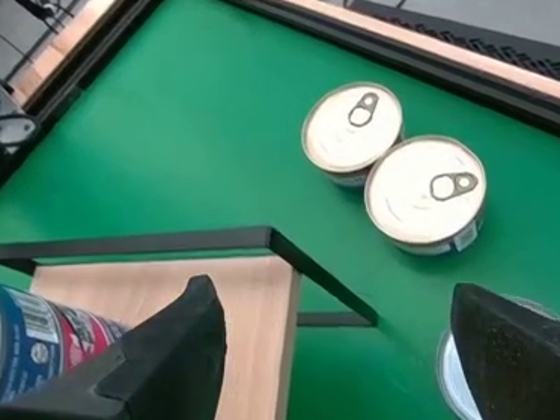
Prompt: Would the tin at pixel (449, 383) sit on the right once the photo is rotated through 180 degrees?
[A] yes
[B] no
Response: B

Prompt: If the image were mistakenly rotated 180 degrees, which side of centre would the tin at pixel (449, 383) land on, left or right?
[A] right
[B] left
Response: B

